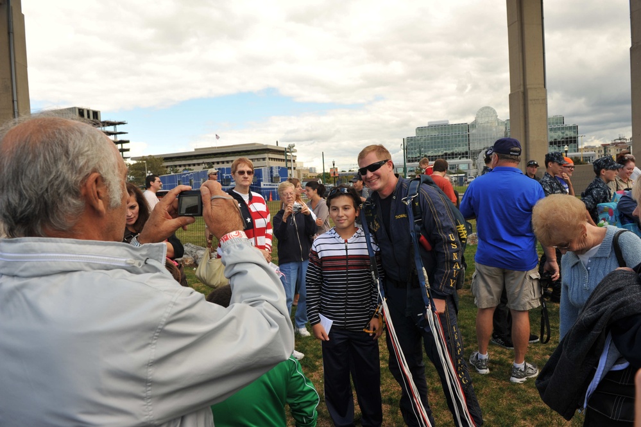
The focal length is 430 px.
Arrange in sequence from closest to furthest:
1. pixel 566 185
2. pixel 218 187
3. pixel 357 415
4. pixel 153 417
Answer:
pixel 153 417 → pixel 218 187 → pixel 357 415 → pixel 566 185

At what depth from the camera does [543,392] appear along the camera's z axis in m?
2.14

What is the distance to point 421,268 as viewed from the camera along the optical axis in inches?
124

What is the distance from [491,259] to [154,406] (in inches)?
157

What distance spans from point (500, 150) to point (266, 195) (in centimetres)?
3766

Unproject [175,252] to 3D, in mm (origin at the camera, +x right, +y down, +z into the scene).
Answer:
(-1406, 373, 4145)

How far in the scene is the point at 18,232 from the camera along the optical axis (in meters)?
1.14

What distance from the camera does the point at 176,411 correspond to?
1.04m

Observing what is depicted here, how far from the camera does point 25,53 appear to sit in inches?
503

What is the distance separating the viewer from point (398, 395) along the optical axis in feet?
14.3

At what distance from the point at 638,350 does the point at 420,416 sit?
6.87ft

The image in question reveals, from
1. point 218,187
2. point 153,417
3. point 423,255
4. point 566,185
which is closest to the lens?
point 153,417

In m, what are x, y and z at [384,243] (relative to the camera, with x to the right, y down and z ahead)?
(0.50, 0.23, 3.39)

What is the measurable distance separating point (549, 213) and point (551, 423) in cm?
230

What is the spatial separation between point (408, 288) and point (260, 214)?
2416 mm

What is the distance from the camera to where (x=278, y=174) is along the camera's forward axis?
211 feet

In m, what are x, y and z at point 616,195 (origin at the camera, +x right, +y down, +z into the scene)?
(3.68, -0.22, 5.31)

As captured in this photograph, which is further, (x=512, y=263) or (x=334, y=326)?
(x=512, y=263)

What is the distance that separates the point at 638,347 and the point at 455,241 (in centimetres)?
164

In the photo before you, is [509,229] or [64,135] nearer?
[64,135]

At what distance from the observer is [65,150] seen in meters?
1.11

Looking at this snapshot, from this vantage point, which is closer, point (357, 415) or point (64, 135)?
point (64, 135)

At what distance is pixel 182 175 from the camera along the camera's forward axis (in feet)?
192
